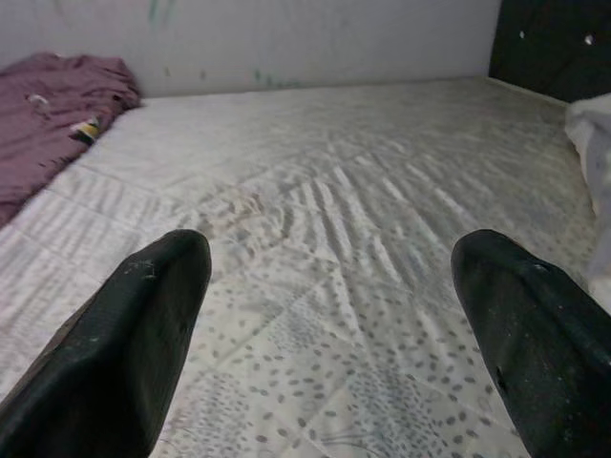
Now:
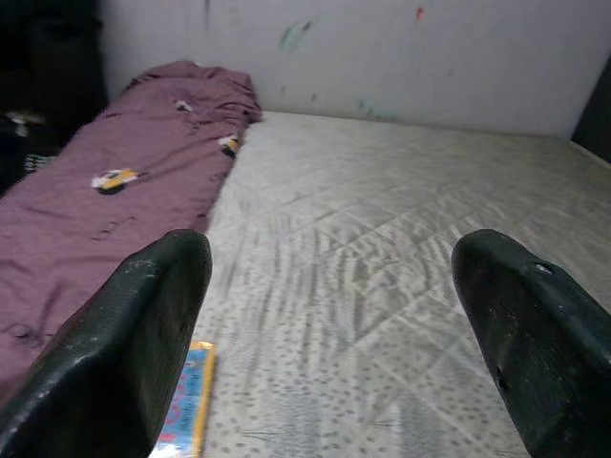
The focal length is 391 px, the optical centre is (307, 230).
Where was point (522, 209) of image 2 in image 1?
[426, 141]
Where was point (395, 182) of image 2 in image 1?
[280, 138]
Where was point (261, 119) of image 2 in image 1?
[140, 105]
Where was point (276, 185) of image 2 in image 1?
[131, 161]
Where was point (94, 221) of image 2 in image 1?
out of view
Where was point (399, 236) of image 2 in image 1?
[267, 187]
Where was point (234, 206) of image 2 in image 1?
[65, 189]
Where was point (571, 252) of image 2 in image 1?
[478, 172]
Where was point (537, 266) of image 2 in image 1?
on the gripper
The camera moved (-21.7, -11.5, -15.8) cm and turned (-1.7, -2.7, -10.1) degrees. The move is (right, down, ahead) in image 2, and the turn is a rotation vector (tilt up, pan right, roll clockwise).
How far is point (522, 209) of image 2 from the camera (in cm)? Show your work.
In image 1: (426, 141)
Lens distortion: small
Without the rotation = (426, 141) rotated by (1.7, 2.7, 10.1) degrees = (462, 152)
Disparity in x = 462 - 522 = -60 px
Pixels from centre = 462 - 307 = 155 px
Depth = (focal length × move right - pixels from centre × move ahead) / disparity = (391 × (-21.7) - 155 × (-15.8)) / (-60) = (-8484.7 - (-2449)) / (-60) = -6035.7 / (-60) = 100.6 cm
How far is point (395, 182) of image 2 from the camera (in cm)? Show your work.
In image 1: (280, 138)
Lens distortion: small
Without the rotation = (280, 138) rotated by (1.7, 2.7, 10.1) degrees = (316, 124)
Disparity in x = 316 - 395 = -79 px
Pixels from centre = 316 - 307 = 9 px
Depth = (focal length × move right - pixels from centre × move ahead) / disparity = (391 × (-21.7) - 9 × (-15.8)) / (-79) = (-8484.7 - (-142.2)) / (-79) = -8342.5 / (-79) = 105.6 cm
